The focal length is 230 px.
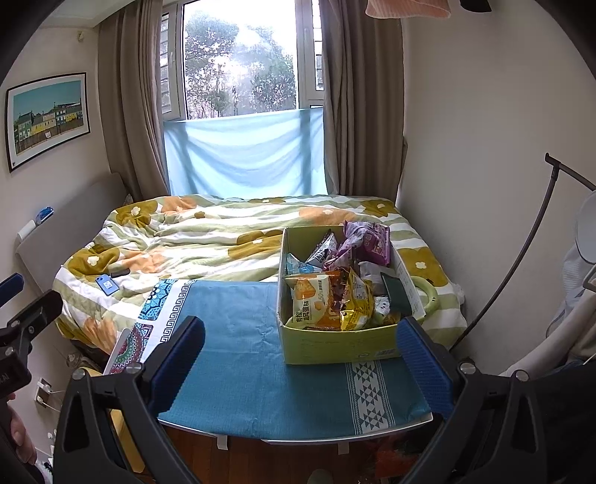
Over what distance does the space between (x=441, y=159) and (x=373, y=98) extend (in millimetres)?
623

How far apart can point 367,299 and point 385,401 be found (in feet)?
0.61

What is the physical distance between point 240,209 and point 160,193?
2.290ft

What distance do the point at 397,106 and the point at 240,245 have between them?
127.3 cm

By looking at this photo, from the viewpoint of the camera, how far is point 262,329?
45.1 centimetres

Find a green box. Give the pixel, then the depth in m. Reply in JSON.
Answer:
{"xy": [335, 346], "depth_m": 0.326}

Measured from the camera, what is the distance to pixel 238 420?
0.953 ft

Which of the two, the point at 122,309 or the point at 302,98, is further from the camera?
the point at 302,98

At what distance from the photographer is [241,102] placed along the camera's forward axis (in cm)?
128.2

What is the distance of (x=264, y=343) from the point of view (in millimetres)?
422

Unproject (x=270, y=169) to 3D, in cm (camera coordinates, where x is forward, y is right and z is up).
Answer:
(154.8, -20.4, 59.5)

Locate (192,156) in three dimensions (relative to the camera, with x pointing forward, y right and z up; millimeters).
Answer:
(1436, -782, 703)

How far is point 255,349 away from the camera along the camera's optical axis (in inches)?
16.22

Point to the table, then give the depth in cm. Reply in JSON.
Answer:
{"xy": [238, 372], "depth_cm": 36.9}

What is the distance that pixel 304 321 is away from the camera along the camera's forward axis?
34.0 centimetres

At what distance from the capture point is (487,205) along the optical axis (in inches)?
24.69

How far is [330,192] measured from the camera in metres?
1.57

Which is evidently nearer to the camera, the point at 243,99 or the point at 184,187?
the point at 243,99

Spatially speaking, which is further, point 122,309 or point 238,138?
point 238,138
